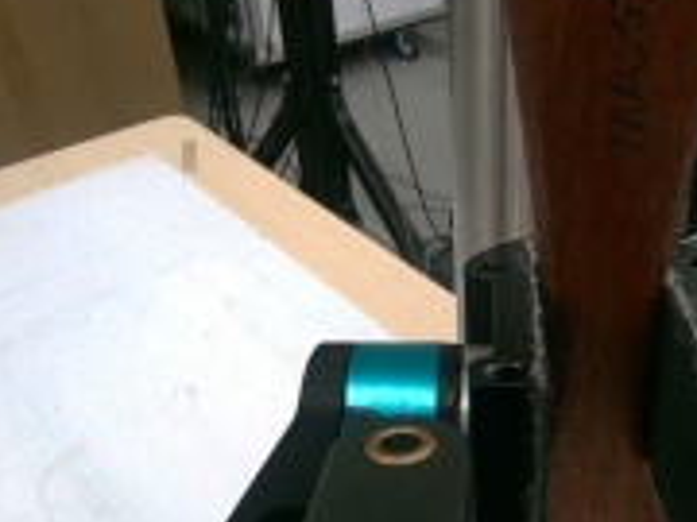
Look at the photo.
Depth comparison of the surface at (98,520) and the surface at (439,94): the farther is the surface at (439,94).
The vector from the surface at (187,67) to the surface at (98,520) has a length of 218.8 cm.
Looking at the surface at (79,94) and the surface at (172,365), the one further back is the surface at (79,94).
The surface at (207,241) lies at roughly 70.3 cm from the camera.
